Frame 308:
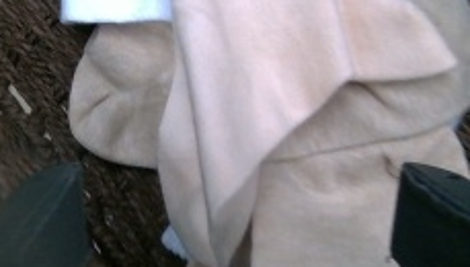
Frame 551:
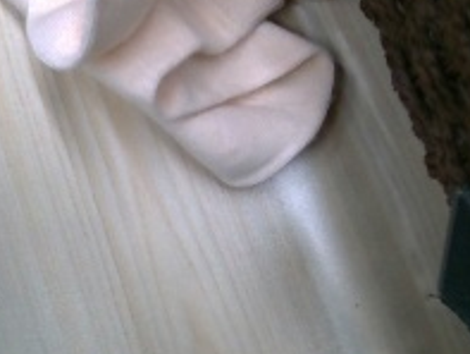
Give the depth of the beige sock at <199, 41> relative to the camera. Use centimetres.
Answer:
14.4 centimetres or so.
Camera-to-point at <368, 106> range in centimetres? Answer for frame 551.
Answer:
Somewhere near 16.8 centimetres.
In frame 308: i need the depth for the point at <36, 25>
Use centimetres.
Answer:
Maybe 18.7 centimetres.
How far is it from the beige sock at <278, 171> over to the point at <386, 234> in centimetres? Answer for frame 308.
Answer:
My estimate is 4.4 centimetres.
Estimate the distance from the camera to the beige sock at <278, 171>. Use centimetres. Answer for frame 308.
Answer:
17.0 centimetres or so.
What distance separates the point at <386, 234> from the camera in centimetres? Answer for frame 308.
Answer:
Maybe 15.8 centimetres.
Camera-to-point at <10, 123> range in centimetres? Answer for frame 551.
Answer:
16.1 centimetres, roughly.
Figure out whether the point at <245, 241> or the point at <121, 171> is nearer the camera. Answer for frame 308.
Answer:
The point at <245, 241> is in front.
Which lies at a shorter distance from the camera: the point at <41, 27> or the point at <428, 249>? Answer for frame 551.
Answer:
That would be the point at <41, 27>.
